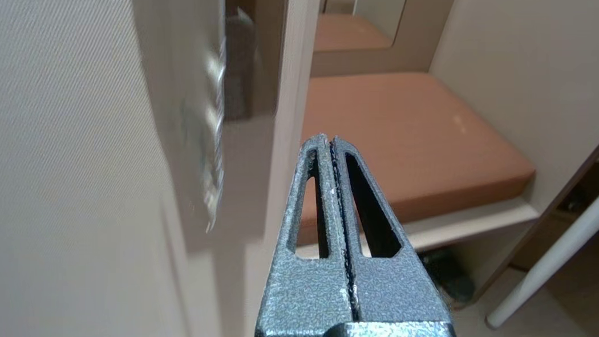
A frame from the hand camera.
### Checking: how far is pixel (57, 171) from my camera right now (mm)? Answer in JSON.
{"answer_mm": 245}

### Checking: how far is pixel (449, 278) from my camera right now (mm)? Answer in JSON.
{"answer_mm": 1042}

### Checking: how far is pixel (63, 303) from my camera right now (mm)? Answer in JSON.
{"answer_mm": 330}

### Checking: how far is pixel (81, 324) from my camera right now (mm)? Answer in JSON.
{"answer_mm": 360}

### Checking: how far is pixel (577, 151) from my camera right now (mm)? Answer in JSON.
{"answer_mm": 725}

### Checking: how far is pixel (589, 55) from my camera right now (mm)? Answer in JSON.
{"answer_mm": 673}

